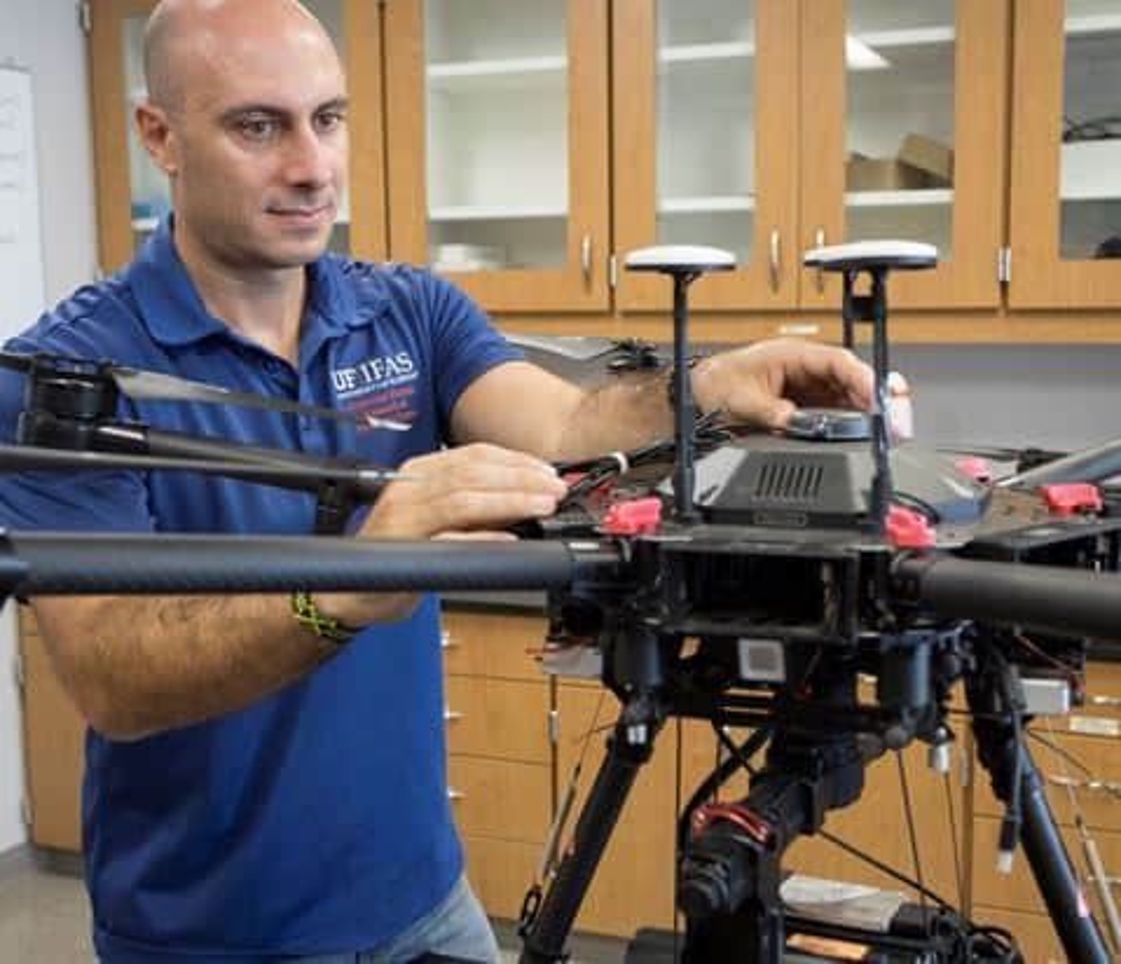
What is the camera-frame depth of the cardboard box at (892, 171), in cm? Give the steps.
Opposite edges: (845, 175), (928, 175)
True span parallel to the image plane ≈ 15.7 cm
Span in the image = 928 − 845 = 83 px
Focal length ≈ 1390 px
Distance from the camera = focal length × true span / span in the image = 1390 × 15.7 / 83 = 262.9 cm
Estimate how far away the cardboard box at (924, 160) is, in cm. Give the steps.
Opposite edges: (899, 145), (952, 181)
True span parallel to the image plane ≈ 12.0 cm
Span in the image = √((952 − 899)² + (181 − 145)²) = 64 px
Distance from the camera = focal length × true span / span in the image = 1390 × 12.0 / 64 = 260.6 cm
